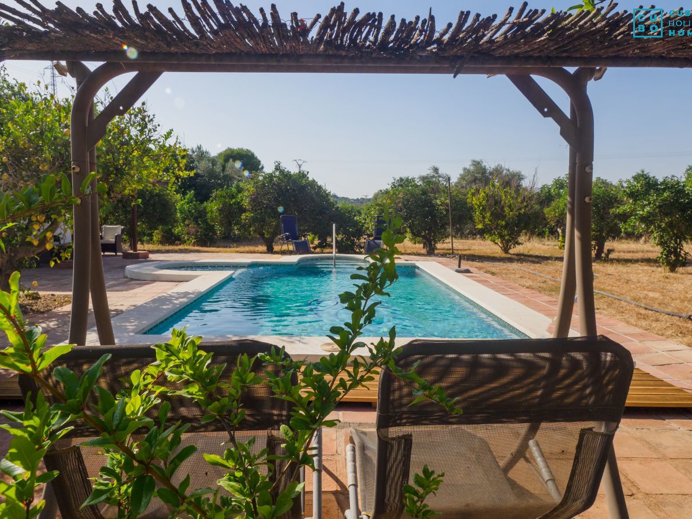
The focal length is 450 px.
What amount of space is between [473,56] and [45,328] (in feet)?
17.3

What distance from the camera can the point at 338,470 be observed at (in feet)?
7.70

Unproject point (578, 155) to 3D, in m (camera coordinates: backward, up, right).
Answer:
(-2.69, 0.61, 1.37)

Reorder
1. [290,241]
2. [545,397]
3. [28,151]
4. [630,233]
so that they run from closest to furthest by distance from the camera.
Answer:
[545,397], [28,151], [290,241], [630,233]

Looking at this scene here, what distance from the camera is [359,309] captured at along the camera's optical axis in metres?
0.91

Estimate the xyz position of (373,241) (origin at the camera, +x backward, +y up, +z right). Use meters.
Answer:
(-14.30, 0.57, 0.88)

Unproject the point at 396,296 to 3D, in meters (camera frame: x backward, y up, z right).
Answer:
(-8.69, -0.71, 0.97)

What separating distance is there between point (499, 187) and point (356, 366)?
1576cm

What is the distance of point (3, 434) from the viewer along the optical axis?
2.73 meters

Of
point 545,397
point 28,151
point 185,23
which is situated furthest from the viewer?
point 28,151

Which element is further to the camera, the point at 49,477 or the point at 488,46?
the point at 488,46

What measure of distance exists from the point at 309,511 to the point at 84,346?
1289 millimetres

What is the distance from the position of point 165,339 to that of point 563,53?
4073mm

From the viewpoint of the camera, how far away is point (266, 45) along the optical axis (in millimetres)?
2113

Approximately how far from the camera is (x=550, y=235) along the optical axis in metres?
17.6

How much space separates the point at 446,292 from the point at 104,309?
6613 mm

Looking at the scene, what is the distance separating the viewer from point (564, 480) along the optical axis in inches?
56.5

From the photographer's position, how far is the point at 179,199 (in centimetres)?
1903

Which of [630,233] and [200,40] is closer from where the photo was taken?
[200,40]

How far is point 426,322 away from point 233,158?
41.1 metres

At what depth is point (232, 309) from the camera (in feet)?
24.3

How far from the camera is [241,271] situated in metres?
11.2

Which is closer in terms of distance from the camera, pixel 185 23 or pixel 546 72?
pixel 185 23
